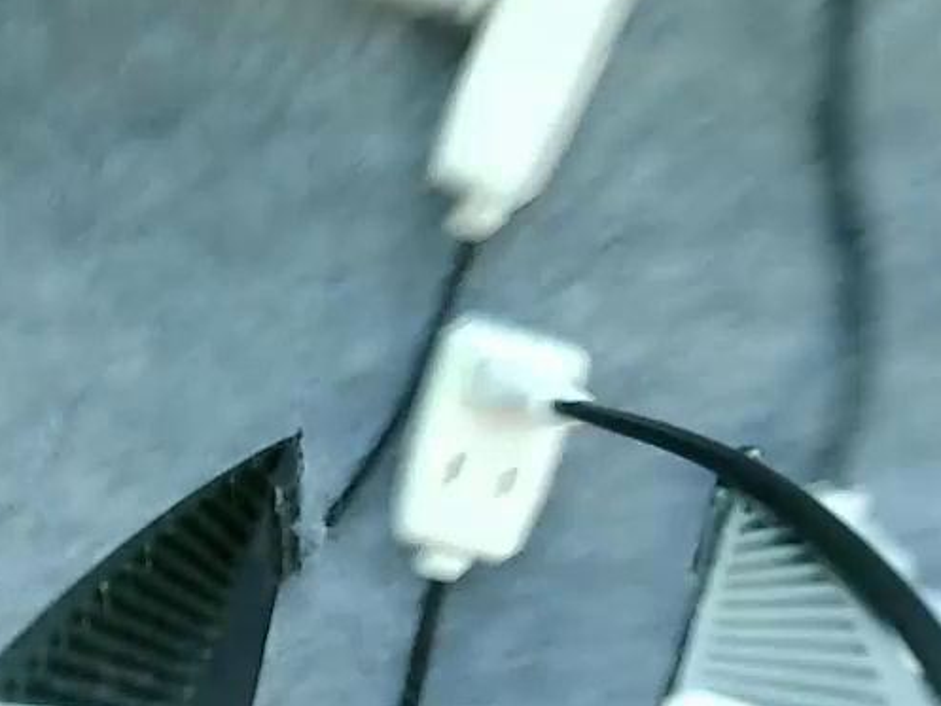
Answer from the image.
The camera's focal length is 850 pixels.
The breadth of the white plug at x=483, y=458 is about 3.4 centimeters.
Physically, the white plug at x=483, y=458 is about 6.6 centimeters in length.
